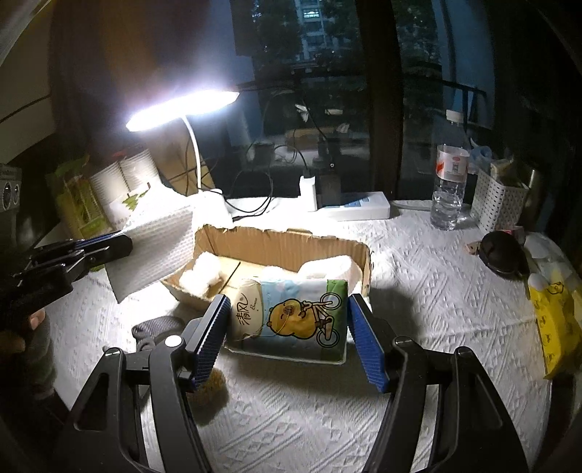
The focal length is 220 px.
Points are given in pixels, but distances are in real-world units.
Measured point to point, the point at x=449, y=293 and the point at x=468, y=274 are 62 millimeters apart.
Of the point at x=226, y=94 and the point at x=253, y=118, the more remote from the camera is the point at x=253, y=118.
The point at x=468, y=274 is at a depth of 265 millimeters.
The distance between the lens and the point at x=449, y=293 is 251 millimeters.
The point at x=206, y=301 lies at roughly 233 millimeters from the camera.
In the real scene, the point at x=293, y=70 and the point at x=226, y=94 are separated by 273 millimeters, point to point.
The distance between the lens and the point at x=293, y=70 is 411 millimeters.
